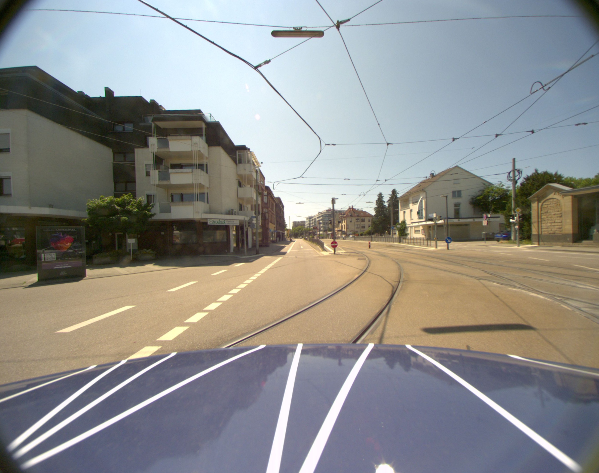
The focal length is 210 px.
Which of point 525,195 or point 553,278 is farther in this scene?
point 525,195

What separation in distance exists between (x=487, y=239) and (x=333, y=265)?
30.0 meters

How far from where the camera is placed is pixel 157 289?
755cm

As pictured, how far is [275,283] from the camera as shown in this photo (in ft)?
25.8

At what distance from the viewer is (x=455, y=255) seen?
44.2ft

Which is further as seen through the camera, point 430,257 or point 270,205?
point 270,205

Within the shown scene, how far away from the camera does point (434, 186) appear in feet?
133

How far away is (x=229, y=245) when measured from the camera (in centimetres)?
2136

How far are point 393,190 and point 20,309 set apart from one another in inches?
3078

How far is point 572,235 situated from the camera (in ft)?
55.4

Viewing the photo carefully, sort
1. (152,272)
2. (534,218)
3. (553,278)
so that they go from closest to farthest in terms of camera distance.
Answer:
1. (553,278)
2. (152,272)
3. (534,218)

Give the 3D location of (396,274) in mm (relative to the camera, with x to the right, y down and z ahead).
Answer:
(3608, 1355, 7916)

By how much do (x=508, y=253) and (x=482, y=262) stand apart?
16.5ft

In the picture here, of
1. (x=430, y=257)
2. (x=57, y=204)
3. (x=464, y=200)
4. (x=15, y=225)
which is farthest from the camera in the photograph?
(x=464, y=200)

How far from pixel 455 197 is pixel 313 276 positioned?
1722 inches

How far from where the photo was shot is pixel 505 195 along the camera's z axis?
1402 inches

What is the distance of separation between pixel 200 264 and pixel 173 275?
387 cm

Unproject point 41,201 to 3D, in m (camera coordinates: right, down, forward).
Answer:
(-17.24, -2.49, 13.98)

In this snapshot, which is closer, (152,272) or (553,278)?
(553,278)

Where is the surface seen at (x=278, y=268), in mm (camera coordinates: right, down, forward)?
(-1230, 1635, 11800)

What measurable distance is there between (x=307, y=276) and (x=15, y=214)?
1719 cm

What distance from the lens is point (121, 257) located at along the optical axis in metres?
14.5

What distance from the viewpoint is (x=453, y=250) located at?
645 inches
